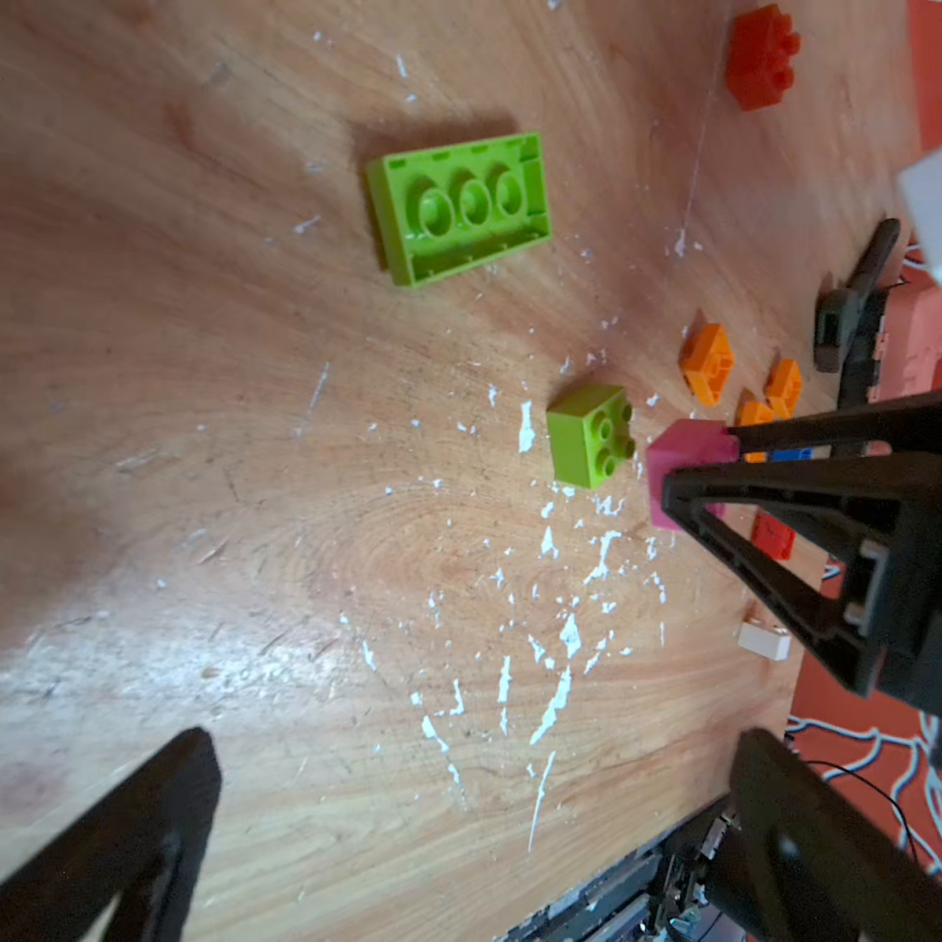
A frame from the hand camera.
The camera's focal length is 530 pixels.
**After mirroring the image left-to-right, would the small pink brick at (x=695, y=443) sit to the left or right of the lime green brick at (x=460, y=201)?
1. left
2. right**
1

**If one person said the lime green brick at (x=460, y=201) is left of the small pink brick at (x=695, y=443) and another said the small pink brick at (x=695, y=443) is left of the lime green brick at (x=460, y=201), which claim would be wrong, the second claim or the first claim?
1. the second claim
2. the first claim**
1

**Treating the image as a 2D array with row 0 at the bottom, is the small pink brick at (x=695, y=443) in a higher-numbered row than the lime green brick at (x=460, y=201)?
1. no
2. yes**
1

